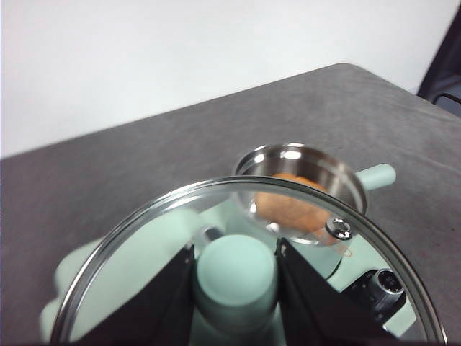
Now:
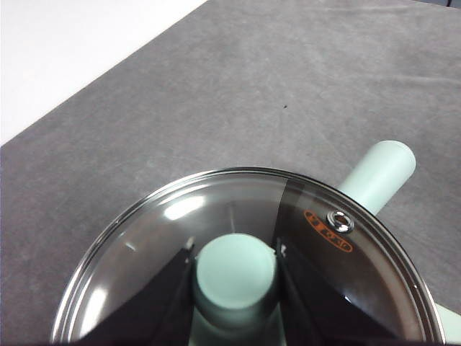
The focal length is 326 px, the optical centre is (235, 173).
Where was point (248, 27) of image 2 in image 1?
[333, 95]
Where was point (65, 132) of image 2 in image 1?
[205, 117]
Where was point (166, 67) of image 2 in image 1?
[273, 101]
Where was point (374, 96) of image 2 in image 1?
[401, 162]
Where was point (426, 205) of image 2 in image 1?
[405, 225]
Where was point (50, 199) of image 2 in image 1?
[191, 146]
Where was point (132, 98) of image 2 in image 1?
[248, 111]
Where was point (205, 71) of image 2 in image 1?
[297, 112]
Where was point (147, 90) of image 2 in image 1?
[258, 110]
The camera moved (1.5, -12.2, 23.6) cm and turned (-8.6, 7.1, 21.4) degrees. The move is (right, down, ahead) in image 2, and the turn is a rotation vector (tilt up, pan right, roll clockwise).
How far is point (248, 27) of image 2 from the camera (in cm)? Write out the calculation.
Same point in image 1: (333, 95)
Lens distortion: small
Without the rotation = (333, 95) rotated by (8.6, -7.1, -21.4) degrees = (250, 20)
Disparity in y = 20 - 27 = -7 px, too small to triangulate
Depth ≈ 57.4 cm
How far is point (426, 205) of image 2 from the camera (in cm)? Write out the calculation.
Same point in image 1: (405, 225)
Lens distortion: small
Without the rotation = (405, 225) rotated by (8.6, -7.1, -21.4) degrees = (355, 121)
Disparity in y = 121 - 205 = -84 px
Pixels from centre = 121 - 173 = -52 px
Depth = (focal length · move down - pixels from centre · move ahead) / disparity = (326 · (-12.2) - (-52) · 23.6) / (-84) = (-3977.2 - (-1227.2)) / (-84) = -2750 / (-84) = 32.7 cm
